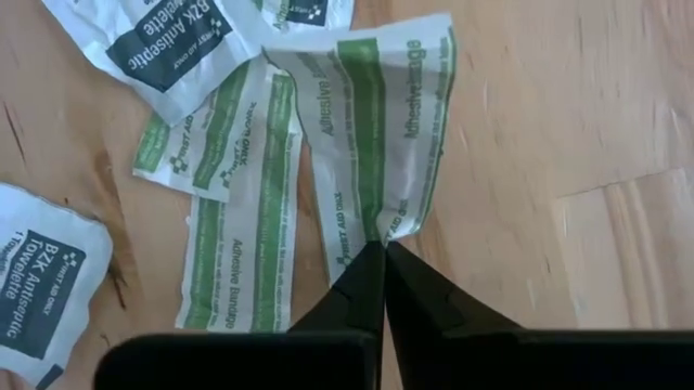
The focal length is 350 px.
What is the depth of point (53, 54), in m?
0.089
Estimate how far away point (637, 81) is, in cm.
9.2
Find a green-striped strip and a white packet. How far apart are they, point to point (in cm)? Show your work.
Green-striped strip: pixel (230, 90), depth ≈ 9.3 cm
White packet: pixel (56, 245), depth ≈ 9.3 cm
Gap across the image ≈ 6.2 cm
Depth gap = 9.3 − 9.3 = 0.0 cm
Total distance = √(gap across the image² + depth gap²) = √(6.2² + 0.0²) = 6.2 cm
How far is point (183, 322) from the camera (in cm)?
9.5
